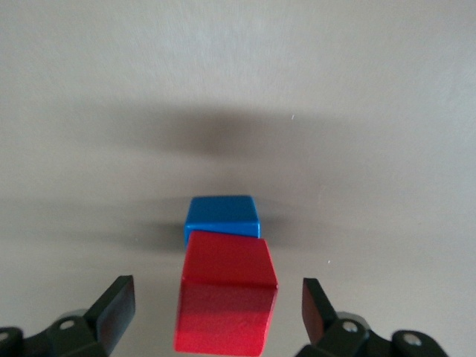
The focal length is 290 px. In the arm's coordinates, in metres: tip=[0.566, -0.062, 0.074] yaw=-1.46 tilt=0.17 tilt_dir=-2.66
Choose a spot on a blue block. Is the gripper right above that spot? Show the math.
Blue block: pixel (232, 215)
Where the gripper would land: (220, 284)
Offset right in the picture ≈ 0.010 m
Offset up in the picture ≈ 0.023 m
Picture right, in the arm's axes = (cos(yaw), sin(yaw)) = (cos(-1.46), sin(-1.46)) = (0.111, -0.994)
Picture up, in the arm's axes = (-sin(yaw), cos(yaw)) = (0.994, 0.111)
Move = offset right · picture right + offset up · picture up = 0.010 · (0.111, -0.994) + 0.023 · (0.994, 0.111) = (0.024, -0.007) m
Target = tip + move = (0.566, -0.062) + (0.024, -0.007) = (0.590, -0.069) m
Length of the move = √(0.024² + (-0.007)²) = 0.025 m
Lined up (within 0.02 m)? 0.025 ≥ 0.02, so no
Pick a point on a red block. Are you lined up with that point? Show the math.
Red block: pixel (228, 288)
Where the gripper would land: (220, 284)
Offset right in the picture ≈ 0.004 m
Offset up in the picture ≈ 0.013 m
Picture right, in the arm's axes = (cos(yaw), sin(yaw)) = (cos(-1.46), sin(-1.46)) = (0.111, -0.994)
Picture up, in the arm's axes = (-sin(yaw), cos(yaw)) = (0.994, 0.111)
Move = offset right · picture right + offset up · picture up = 0.004 · (0.111, -0.994) + 0.013 · (0.994, 0.111) = (0.013, -0.003) m
Target = tip + move = (0.566, -0.062) + (0.013, -0.003) = (0.579, -0.065) m
Length of the move = √(0.013² + (-0.003)²) = 0.013 m
Lined up (within 0.02 m)? 0.013 < 0.02, so yes
